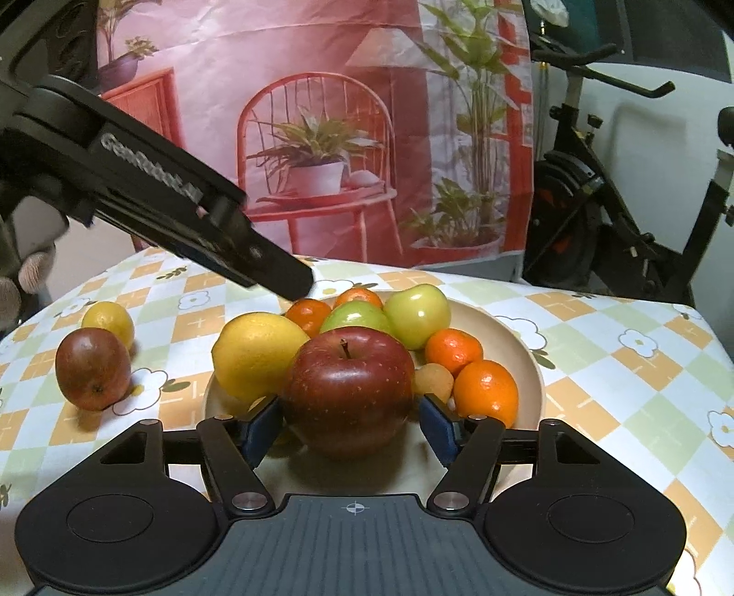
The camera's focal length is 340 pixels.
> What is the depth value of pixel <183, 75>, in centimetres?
59.9 centimetres
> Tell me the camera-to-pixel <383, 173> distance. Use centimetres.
87.6 centimetres
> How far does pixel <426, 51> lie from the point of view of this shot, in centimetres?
70.8 centimetres
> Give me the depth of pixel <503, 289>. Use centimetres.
32.2 centimetres
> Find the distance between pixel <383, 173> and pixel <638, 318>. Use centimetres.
76.8 centimetres
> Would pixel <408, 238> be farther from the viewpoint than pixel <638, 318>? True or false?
true
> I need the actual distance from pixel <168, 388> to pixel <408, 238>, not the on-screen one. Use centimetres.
87.2 centimetres
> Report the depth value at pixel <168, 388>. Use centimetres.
23.6 centimetres
